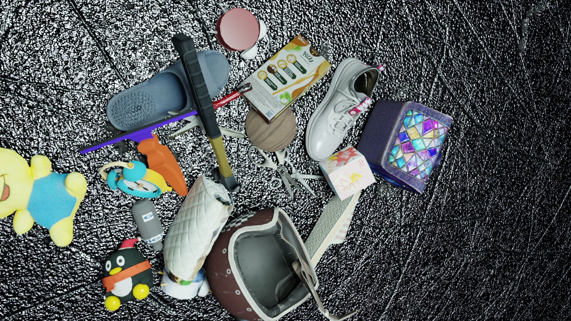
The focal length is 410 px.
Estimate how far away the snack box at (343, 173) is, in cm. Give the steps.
Edges: (336, 152), (358, 191)
Physical span across the line of sight ≈ 10.7 cm
Span in the image = √((358 - 336)² + (191 - 152)²) = 45 px
Depth = focal length · physical span / span in the image = 410 · 10.7 / 45 = 97.5 cm
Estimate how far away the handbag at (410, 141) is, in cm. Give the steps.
Edges: (419, 103), (387, 181)
Physical span across the line of sight ≈ 21.2 cm
Span in the image = √((419 - 387)² + (181 - 103)²) = 84 px
Depth = focal length · physical span / span in the image = 410 · 21.2 / 84 = 103.5 cm
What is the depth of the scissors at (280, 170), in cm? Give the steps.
Edges: (253, 145), (293, 198)
Physical span across the line of sight ≈ 15.4 cm
Span in the image = √((293 - 253)² + (198 - 145)²) = 66 px
Depth = focal length · physical span / span in the image = 410 · 15.4 / 66 = 95.7 cm
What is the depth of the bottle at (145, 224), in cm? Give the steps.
Edges: (139, 200), (158, 250)
Physical span across the line of sight ≈ 11.2 cm
Span in the image = √((158 - 139)² + (250 - 200)²) = 53 px
Depth = focal length · physical span / span in the image = 410 · 11.2 / 53 = 86.6 cm
